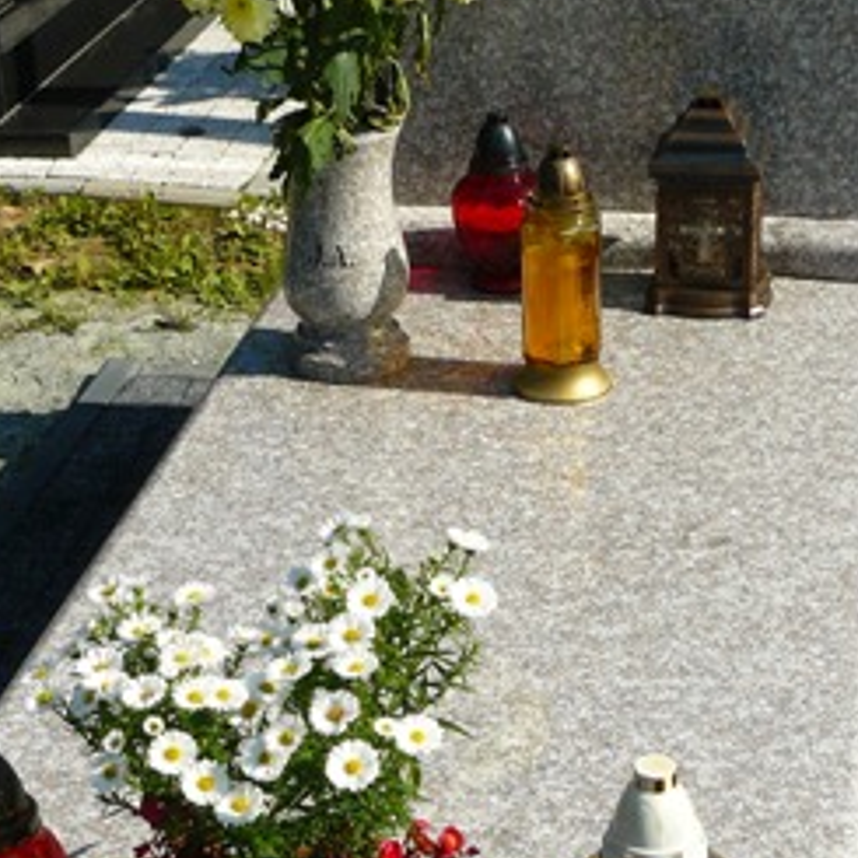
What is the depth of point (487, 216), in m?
2.65
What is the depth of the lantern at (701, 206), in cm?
279.3
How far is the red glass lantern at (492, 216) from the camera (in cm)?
269.9
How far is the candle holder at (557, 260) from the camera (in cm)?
259.5
